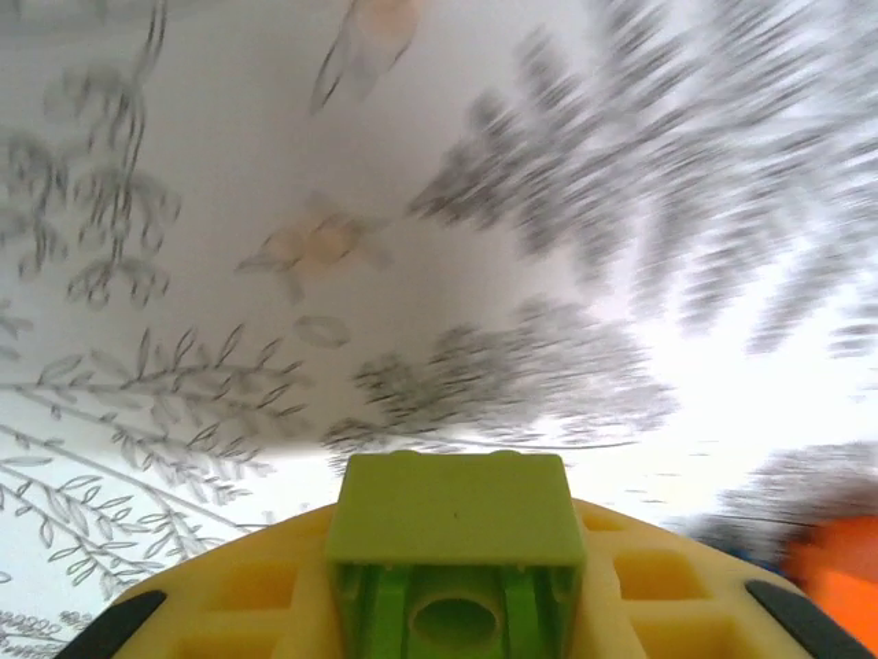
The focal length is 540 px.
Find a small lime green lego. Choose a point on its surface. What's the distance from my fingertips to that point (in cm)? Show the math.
Where the fingertips would meet: pixel (453, 526), depth ≈ 9.4 cm
Small lime green lego: pixel (456, 552), depth ≈ 6.8 cm
Forward = object depth - fingertip depth = 6.8 - 9.4 = -2.6 cm
Right of the fingertips ≈ 0.0 cm
Down from the fingertips ≈ -0.6 cm
Distance = √(forward² + right² + down²) = √((-2.6)² + 0.0² + (-0.6)²) = 2.7 cm
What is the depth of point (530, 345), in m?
0.108
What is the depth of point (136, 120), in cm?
8.2
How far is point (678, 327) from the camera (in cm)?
11.1
